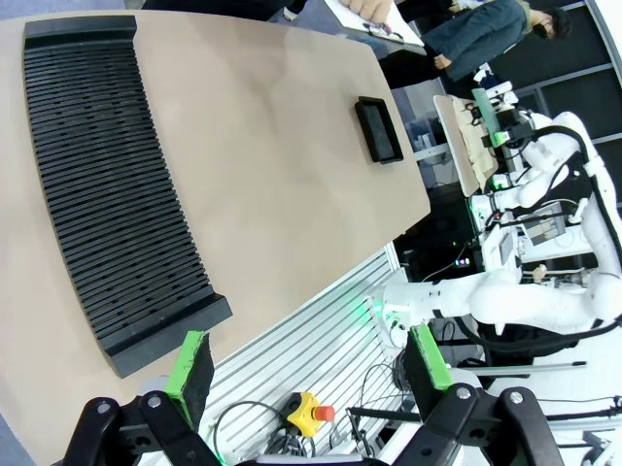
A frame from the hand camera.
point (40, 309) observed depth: 31.6 cm.
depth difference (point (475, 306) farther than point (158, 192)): 40.0 cm.
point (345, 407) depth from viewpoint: 88.8 cm.
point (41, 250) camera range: 32.7 cm.
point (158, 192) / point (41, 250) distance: 17.9 cm.
